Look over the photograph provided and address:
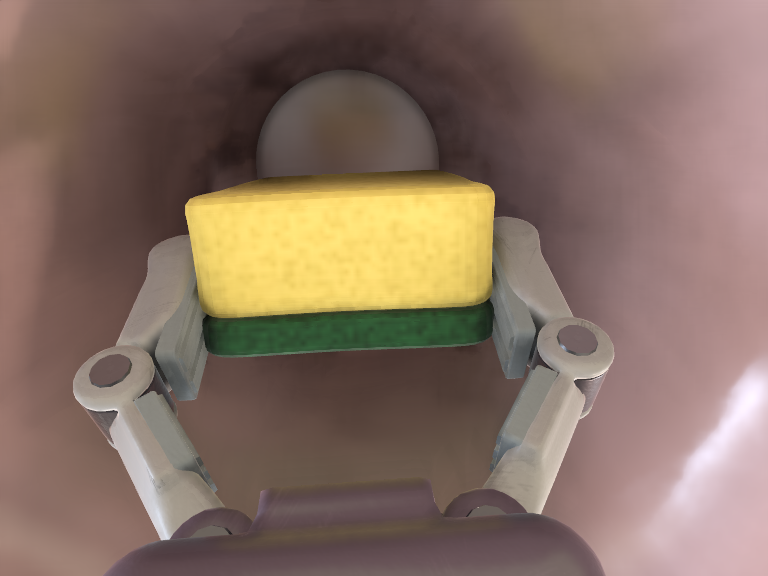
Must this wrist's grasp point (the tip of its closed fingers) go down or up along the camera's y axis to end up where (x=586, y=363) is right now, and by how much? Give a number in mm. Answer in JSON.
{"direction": "down", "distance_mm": 18}

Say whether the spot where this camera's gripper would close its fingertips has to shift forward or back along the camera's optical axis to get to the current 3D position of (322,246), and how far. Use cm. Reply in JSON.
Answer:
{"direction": "back", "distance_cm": 2.0}

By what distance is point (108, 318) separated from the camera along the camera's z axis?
0.17 m

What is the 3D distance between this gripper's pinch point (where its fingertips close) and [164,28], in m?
0.08

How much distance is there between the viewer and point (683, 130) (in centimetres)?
11.3

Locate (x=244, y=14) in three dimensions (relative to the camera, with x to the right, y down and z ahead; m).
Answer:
(-0.039, -0.077, 0.148)

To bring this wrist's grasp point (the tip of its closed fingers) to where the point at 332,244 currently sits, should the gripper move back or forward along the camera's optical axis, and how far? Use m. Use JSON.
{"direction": "back", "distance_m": 0.020}

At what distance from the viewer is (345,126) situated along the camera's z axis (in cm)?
30.0

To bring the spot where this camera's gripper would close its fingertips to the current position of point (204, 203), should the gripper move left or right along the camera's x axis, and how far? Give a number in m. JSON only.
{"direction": "left", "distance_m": 0.025}

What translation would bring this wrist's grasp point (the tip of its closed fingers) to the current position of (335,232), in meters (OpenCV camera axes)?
(-0.001, -0.005, -0.021)

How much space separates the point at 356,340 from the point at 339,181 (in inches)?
1.76

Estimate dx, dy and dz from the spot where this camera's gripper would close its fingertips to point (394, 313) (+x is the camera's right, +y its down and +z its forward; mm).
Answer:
(10, 10, -16)

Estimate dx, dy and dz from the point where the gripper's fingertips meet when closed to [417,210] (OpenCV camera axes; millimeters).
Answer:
(14, -9, -21)

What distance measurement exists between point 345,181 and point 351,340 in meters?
0.04

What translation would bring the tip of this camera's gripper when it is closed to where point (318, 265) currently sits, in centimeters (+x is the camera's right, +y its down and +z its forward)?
(-0.4, 0.1, -1.9)

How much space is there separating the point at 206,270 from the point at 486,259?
5.4 cm

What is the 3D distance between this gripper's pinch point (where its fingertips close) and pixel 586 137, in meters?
0.08

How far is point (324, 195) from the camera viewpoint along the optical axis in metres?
0.10

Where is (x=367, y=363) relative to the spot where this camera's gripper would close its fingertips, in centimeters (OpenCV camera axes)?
(0.1, 3.9, 11.7)

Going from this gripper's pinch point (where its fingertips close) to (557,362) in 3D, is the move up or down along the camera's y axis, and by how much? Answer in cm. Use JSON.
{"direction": "down", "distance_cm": 1.8}
